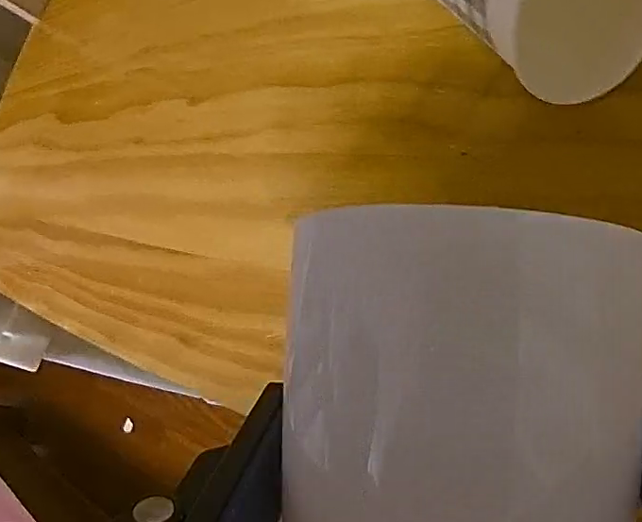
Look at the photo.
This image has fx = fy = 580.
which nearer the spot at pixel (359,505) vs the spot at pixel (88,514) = The spot at pixel (359,505)
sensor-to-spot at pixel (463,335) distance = 0.08 m
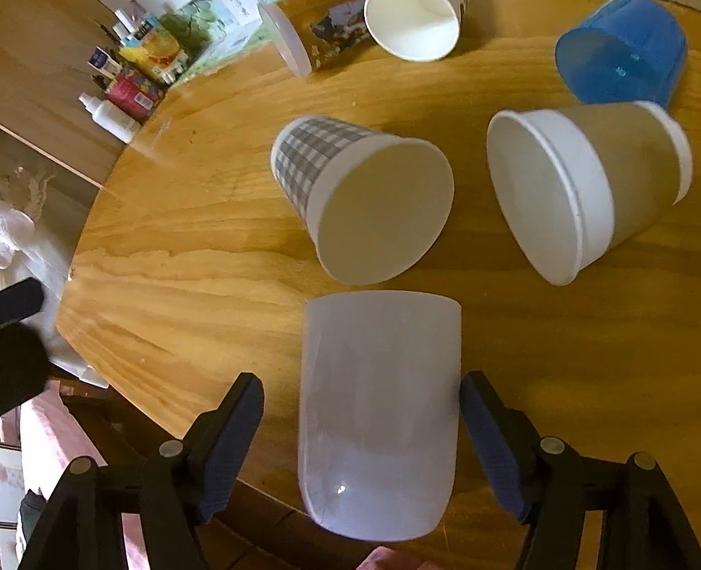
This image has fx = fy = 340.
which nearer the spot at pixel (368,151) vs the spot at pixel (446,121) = The spot at pixel (368,151)
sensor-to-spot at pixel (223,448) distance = 0.08 m
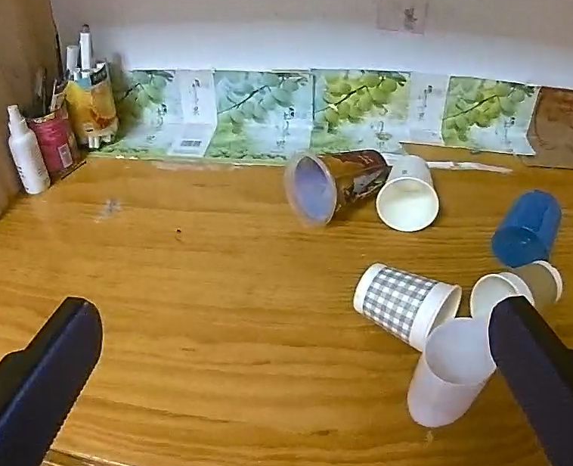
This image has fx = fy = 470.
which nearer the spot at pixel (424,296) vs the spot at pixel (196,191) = The spot at pixel (424,296)
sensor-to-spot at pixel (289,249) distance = 0.53 m
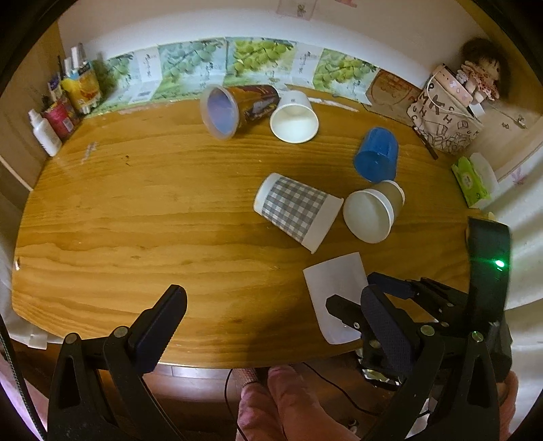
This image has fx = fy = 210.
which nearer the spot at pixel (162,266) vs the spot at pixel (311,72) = The spot at pixel (162,266)
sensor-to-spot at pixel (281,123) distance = 0.29 m
